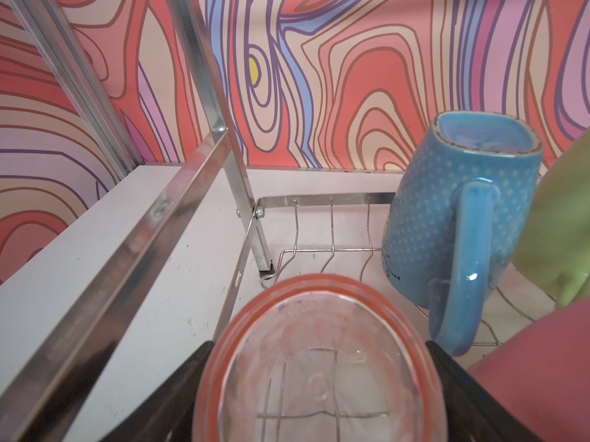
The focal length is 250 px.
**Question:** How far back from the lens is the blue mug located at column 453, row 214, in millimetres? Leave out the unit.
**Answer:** 128

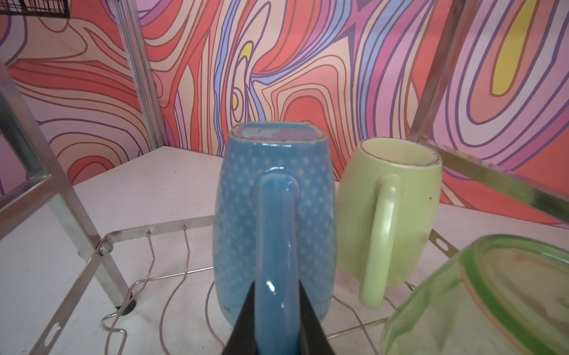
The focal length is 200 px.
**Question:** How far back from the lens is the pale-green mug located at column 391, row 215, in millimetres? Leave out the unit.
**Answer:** 130

